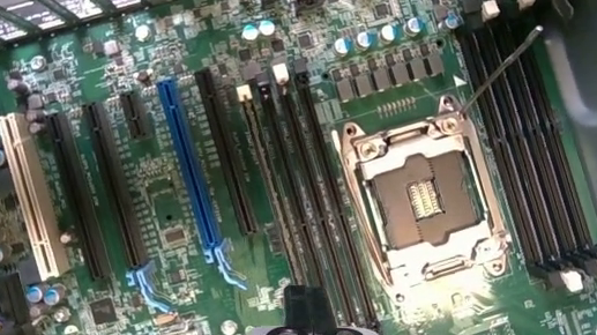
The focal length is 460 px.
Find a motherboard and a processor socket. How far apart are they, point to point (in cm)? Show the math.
Motherboard: at (192, 156), depth ≈ 23.5 cm
Processor socket: at (417, 179), depth ≈ 24.5 cm
Gap across the image ≈ 12.1 cm
Depth gap = 24.5 - 23.5 = 1.0 cm
Straight-line distance = sqrt(gap across the image^2 + depth gap^2) = sqrt(12.1^2 + 1.0^2) = 12.1 cm
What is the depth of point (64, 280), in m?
0.24
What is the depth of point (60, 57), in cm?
24.5
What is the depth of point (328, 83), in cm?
24.9
